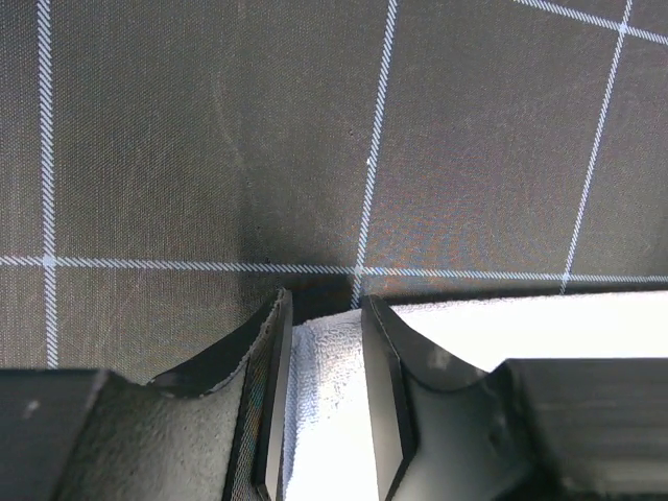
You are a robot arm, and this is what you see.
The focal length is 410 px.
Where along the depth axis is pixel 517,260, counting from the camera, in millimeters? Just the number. 181
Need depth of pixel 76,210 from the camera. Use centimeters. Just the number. 12.7
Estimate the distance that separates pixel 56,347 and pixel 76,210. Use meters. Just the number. 0.047
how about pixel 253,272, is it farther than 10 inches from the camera nope
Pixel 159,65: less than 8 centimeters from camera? nope
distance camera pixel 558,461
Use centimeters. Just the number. 3.0
